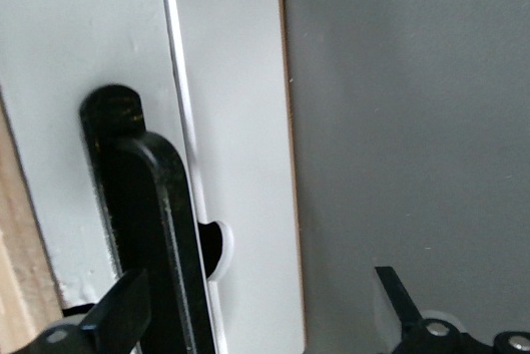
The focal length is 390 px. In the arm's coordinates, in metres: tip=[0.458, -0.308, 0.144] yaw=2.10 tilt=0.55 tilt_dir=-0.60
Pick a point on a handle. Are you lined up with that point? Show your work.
Handle: pixel (154, 223)
Going straight down, the gripper lands at: (371, 174)
Error right in the image ≈ -0.046 m
Error up in the image ≈ 0.028 m, ignoring height (the point only appears below the landing spot because of the viewpoint)
Image right, in the arm's axes = (cos(yaw), sin(yaw)) = (cos(2.10), sin(2.10)) = (-0.505, 0.863)
Image up, in the arm's axes = (-sin(yaw), cos(yaw)) = (-0.863, -0.505)
Move = error right × image right + error up × image up = -0.046 × (-0.505, 0.863) + 0.028 × (-0.863, -0.505) = (-0.001, -0.054) m
Target = tip + move = (0.458, -0.308) + (-0.001, -0.054) = (0.457, -0.362) m
Length of the move = √((-0.001)² + (-0.054)²) = 0.054 m
Lined up (within 0.02 m)? 0.054 ≥ 0.02, so no
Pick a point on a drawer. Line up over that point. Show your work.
Drawer: pixel (238, 102)
Going straight down, the gripper lands at: (371, 174)
Error right in the image ≈ -0.064 m
Error up in the image ≈ 0.062 m
Image right, in the arm's axes = (cos(yaw), sin(yaw)) = (cos(2.10), sin(2.10)) = (-0.505, 0.863)
Image up, in the arm's axes = (-sin(yaw), cos(yaw)) = (-0.863, -0.505)
Move = error right × image right + error up × image up = -0.064 × (-0.505, 0.863) + 0.062 × (-0.863, -0.505) = (-0.021, -0.087) m
Target = tip + move = (0.458, -0.308) + (-0.021, -0.087) = (0.437, -0.395) m
Length of the move = √((-0.021)² + (-0.087)²) = 0.089 m
Lined up already (within 0.02 m)? 0.089 ≥ 0.02, so no
